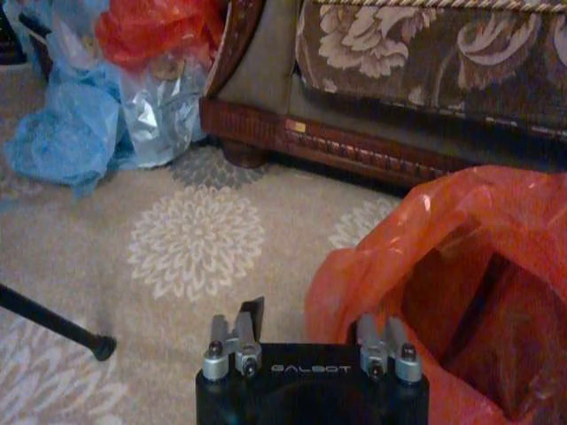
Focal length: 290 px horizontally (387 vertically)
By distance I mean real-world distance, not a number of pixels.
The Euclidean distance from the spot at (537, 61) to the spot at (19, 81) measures 172.8 centimetres.
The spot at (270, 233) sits 75.7 centimetres from the camera.
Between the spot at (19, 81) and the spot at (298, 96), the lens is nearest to the spot at (298, 96).
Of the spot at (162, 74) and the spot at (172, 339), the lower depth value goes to the spot at (172, 339).
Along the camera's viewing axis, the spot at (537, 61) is 55.9 centimetres out.
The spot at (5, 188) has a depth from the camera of 76.3 centimetres.
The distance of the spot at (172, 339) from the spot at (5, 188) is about 62.6 centimetres.
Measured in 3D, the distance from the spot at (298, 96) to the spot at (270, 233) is 29.1 centimetres.
